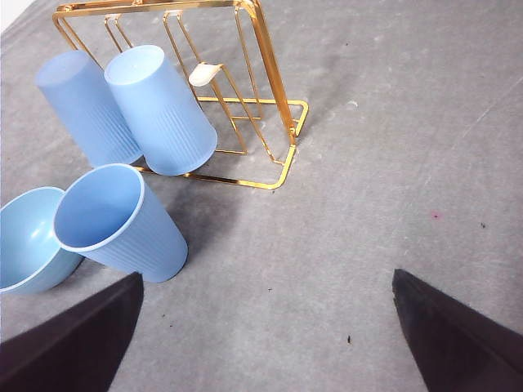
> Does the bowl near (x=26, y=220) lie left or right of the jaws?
Left, that's it.
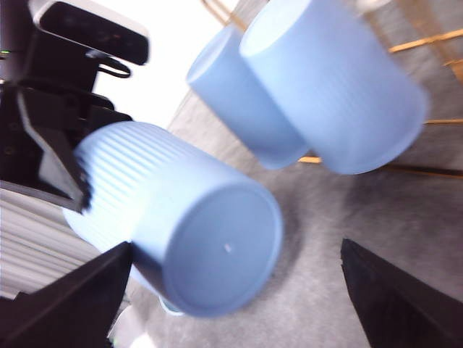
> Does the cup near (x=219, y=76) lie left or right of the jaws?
Left, that's it.
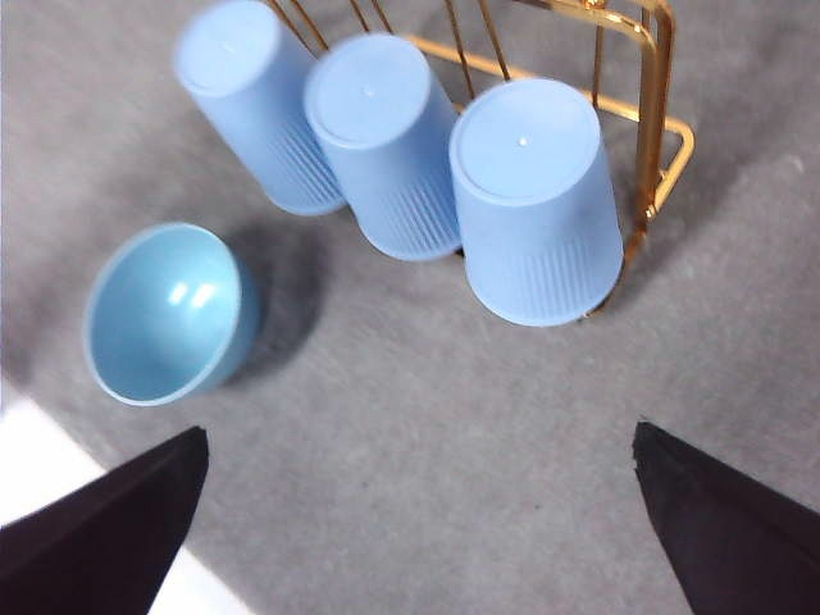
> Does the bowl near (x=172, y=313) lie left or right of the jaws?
Left, that's it.
